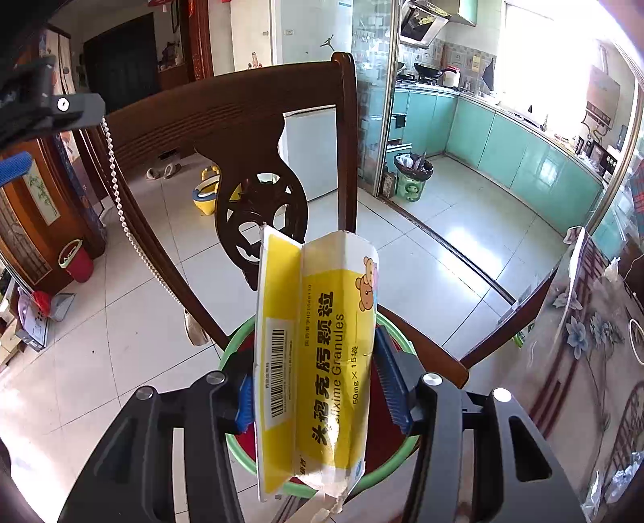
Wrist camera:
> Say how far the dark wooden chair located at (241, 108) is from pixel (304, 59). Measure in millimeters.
The distance is about 1027 mm.
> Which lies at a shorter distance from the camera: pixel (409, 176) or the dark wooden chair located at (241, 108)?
The dark wooden chair located at (241, 108) is nearer the lens.
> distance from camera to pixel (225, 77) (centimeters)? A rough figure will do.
I'd say 23 cm.
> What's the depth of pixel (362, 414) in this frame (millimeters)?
The depth is 92 mm.
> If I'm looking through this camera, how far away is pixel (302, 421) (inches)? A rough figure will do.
Approximately 4 in.
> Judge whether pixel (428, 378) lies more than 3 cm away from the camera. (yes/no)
Yes.
